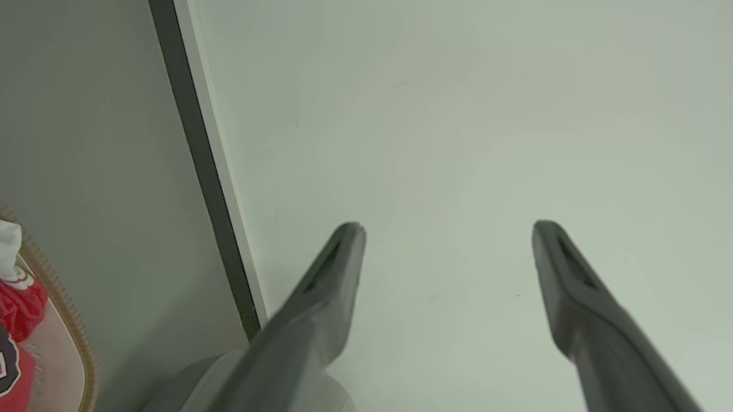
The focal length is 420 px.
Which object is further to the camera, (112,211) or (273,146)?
(273,146)

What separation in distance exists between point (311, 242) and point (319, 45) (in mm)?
373

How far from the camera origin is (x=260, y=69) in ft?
2.231

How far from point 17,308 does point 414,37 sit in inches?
20.86

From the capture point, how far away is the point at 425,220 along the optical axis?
2.455 ft

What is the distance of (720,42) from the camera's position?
0.481 meters

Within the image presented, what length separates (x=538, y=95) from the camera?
58.6 cm

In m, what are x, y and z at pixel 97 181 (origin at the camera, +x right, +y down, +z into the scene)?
(-0.362, -0.034, 0.621)

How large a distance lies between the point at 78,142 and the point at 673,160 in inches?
33.38

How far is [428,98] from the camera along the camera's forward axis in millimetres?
632

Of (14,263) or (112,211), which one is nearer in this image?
(14,263)

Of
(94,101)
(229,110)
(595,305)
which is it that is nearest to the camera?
(595,305)

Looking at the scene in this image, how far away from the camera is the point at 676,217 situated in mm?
621

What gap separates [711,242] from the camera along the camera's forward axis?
62.6 centimetres

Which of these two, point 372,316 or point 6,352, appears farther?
point 372,316

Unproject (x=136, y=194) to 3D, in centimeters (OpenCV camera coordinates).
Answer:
(-34.5, -1.8, 68.5)

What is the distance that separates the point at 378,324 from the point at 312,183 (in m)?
0.354

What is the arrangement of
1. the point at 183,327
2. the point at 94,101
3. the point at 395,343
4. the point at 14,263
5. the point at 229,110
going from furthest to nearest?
the point at 395,343 > the point at 183,327 > the point at 229,110 > the point at 94,101 > the point at 14,263

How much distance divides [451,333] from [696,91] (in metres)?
0.638

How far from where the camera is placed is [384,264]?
822 mm

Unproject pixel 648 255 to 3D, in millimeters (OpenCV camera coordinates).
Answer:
(503, 91, 669)

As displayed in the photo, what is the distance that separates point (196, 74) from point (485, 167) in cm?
48.6

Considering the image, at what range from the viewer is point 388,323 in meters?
0.904
